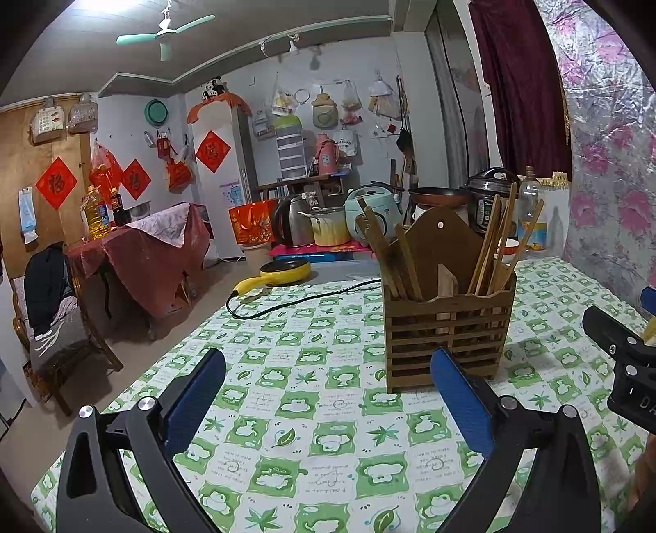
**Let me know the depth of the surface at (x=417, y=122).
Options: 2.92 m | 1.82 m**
1.82 m

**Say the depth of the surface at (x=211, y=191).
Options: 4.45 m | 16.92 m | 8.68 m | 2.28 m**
2.28 m

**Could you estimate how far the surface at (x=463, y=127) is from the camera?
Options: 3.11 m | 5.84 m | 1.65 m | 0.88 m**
1.65 m

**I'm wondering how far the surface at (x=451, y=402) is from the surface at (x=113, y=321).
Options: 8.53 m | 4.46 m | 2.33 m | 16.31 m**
2.33 m

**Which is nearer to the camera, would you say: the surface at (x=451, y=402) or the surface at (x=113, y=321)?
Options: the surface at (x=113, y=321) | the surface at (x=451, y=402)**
the surface at (x=451, y=402)

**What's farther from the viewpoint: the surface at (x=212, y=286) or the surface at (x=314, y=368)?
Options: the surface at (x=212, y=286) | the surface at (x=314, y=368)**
the surface at (x=212, y=286)

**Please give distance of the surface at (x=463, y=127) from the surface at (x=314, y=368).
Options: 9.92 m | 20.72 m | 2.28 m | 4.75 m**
2.28 m

